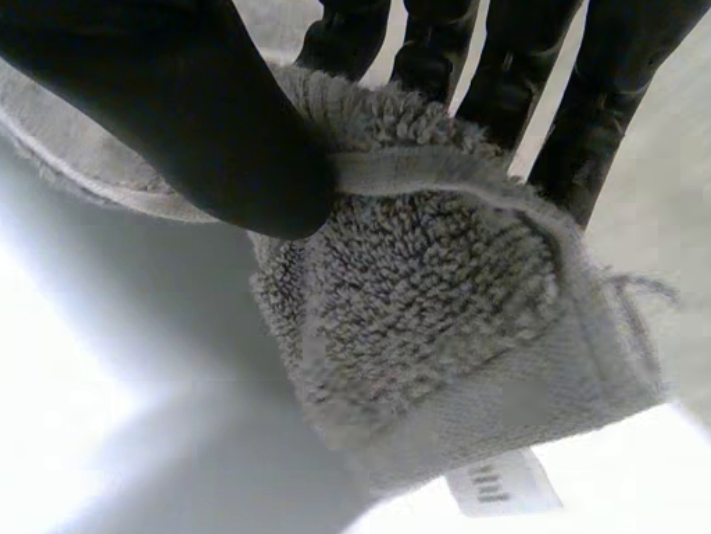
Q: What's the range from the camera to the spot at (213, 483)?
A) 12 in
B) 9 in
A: B
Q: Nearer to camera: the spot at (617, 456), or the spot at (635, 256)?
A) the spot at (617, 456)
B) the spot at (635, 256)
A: A
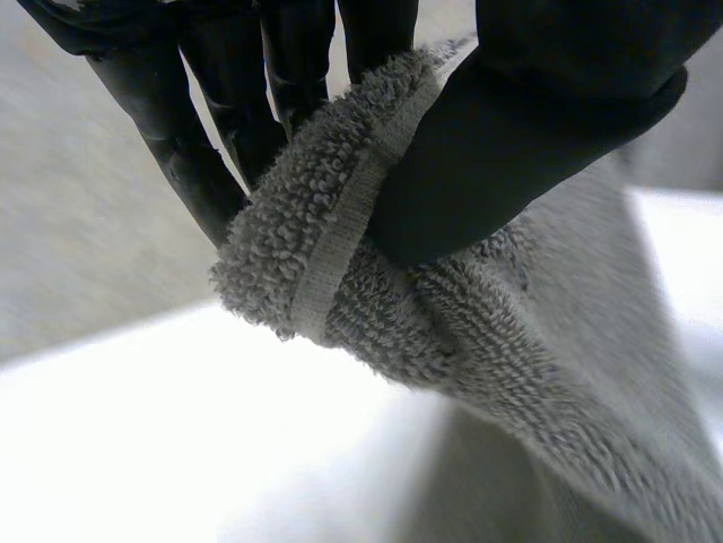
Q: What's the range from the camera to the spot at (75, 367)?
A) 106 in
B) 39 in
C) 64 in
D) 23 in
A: D
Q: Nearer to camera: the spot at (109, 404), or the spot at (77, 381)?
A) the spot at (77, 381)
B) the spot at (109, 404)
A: B
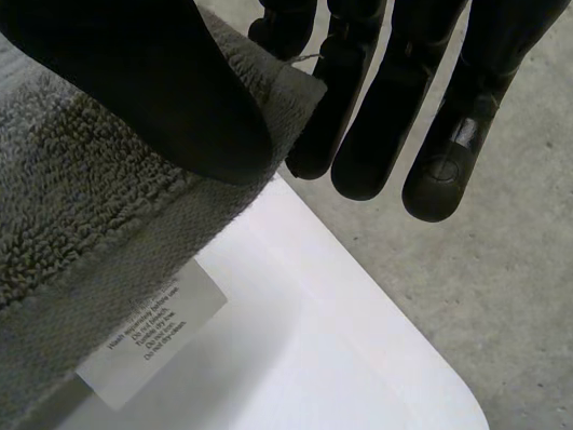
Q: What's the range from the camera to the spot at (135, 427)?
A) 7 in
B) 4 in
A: A
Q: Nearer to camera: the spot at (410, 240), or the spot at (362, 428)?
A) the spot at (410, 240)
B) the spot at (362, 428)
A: B
